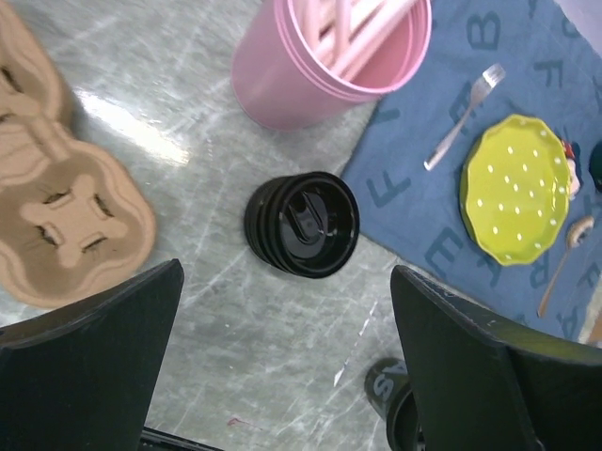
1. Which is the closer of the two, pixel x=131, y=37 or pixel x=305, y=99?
pixel x=305, y=99
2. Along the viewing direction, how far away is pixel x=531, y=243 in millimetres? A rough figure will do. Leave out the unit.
509
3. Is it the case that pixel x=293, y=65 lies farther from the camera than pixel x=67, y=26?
No
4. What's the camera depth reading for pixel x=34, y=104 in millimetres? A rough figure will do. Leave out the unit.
268
